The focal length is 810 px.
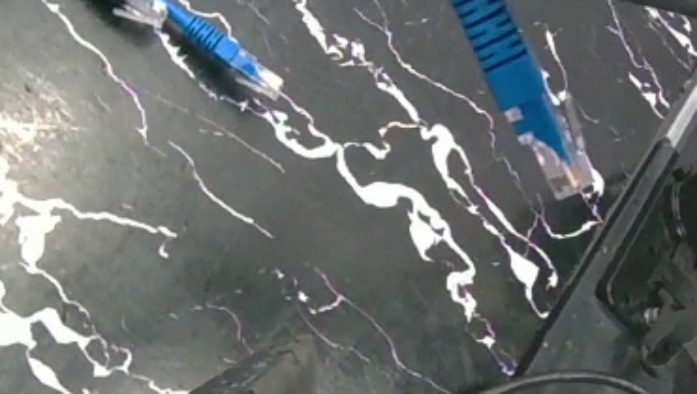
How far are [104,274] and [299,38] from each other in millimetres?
138

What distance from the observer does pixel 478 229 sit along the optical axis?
399mm

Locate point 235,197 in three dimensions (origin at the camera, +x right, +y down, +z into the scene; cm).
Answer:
(-4.3, 0.1, 34.3)

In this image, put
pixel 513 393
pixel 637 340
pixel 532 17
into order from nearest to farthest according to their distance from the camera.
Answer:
pixel 513 393
pixel 637 340
pixel 532 17

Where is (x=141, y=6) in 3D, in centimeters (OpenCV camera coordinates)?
(-7.7, -7.3, 34.1)

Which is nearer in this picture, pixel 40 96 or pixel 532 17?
pixel 40 96

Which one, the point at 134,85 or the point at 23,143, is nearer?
the point at 23,143

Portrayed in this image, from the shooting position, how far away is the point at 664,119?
1.633 feet

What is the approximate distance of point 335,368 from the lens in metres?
0.342

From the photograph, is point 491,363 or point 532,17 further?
point 532,17

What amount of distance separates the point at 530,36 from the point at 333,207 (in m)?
0.173

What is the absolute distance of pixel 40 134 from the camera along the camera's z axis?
1.033 feet

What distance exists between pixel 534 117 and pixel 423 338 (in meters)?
0.235

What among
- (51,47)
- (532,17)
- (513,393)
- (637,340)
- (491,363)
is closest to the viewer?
(51,47)

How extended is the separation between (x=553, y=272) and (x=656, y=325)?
0.236 feet

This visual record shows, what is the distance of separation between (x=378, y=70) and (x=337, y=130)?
4.2 centimetres

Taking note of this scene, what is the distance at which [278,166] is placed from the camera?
357mm

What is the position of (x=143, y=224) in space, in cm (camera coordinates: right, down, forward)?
(-7.4, 1.1, 32.2)

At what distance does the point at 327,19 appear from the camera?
0.390 meters

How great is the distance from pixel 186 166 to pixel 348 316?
89 millimetres

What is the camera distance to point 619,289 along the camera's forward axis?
1.405ft

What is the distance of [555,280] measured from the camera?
415 mm

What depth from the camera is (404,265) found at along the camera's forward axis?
1.223 ft
